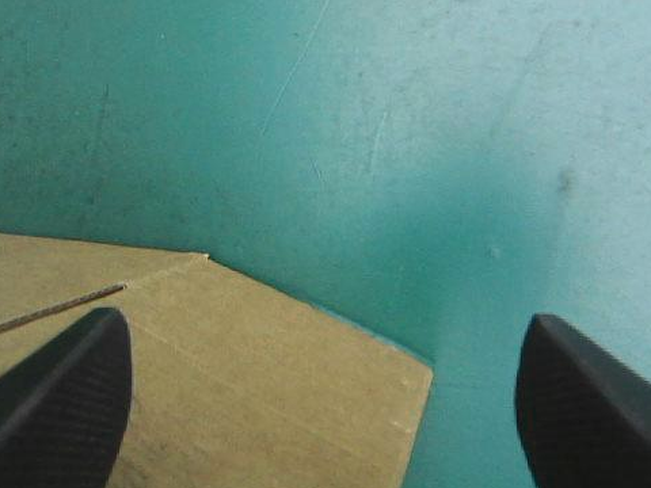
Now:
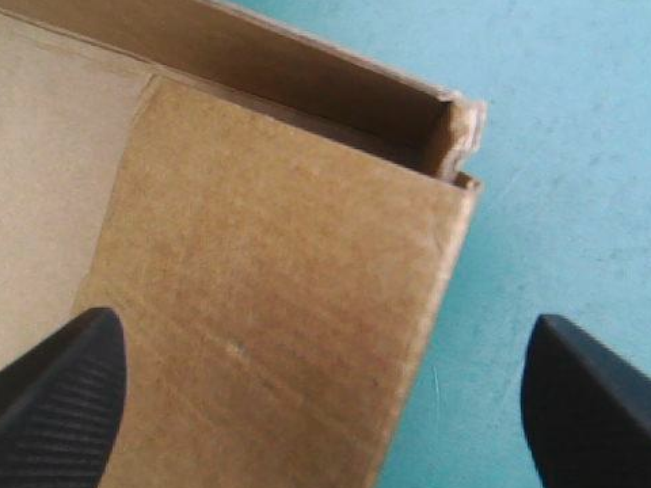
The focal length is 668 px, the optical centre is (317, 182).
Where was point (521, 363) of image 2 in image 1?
[380, 136]
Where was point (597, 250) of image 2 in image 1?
[413, 24]
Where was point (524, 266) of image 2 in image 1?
[361, 56]
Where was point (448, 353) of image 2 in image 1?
[322, 145]
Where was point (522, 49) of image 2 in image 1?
out of view
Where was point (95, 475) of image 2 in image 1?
on the gripper
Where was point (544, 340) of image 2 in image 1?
on the gripper
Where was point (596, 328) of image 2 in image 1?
[430, 89]
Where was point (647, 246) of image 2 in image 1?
[452, 8]
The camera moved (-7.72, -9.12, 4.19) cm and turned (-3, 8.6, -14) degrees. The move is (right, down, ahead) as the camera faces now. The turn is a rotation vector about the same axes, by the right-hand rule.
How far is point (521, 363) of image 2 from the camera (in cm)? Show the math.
Match in image 1: (380, 136)
Lens distortion: small
With the camera's turn undone = (380, 136) rotated by (3, -8.6, 14) degrees = (294, 106)
Parallax in y = 106 - 363 = -257 px
Pixels from centre = 106 - 182 = -76 px
Depth = (focal length × move down - pixels from centre × move ahead) / parallax = (668 × (-9.12) - (-76) × 4.19) / (-257) = (-6092.16 - (-318.44)) / (-257) = -5773.72 / (-257) = 22.5 cm
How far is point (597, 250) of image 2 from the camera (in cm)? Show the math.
Match in image 1: (413, 24)
Lens distortion: small
With the camera's turn undone = (413, 24) rotated by (3, -8.6, 14) degrees = (353, 5)
Parallax in y = 5 - 250 = -245 px
Pixels from centre = 5 - 182 = -177 px
Depth = (focal length × move down - pixels from centre × move ahead) / parallax = (668 × (-9.12) - (-177) × 4.19) / (-245) = (-6092.16 - (-741.63)) / (-245) = -5350.53 / (-245) = 21.8 cm
